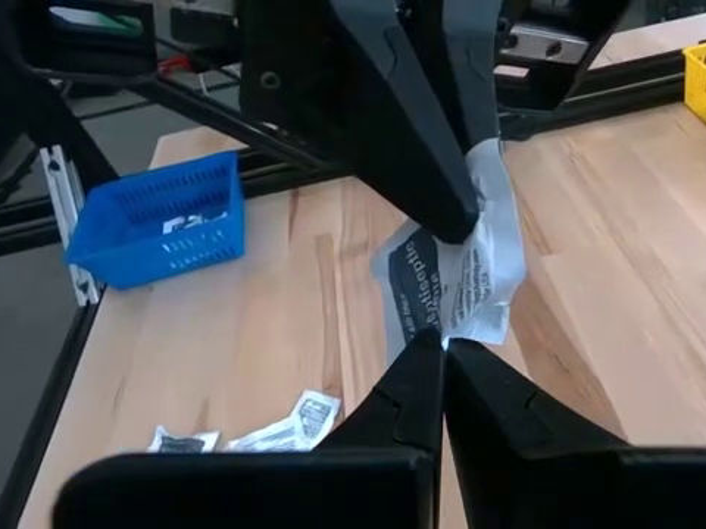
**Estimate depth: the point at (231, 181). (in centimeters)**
47.1cm

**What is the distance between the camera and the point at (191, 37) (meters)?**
0.136m

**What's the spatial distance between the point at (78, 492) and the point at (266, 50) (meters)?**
0.112m

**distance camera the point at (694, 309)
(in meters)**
0.320m

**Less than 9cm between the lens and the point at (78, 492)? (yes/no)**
yes

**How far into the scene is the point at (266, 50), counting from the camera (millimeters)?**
123mm

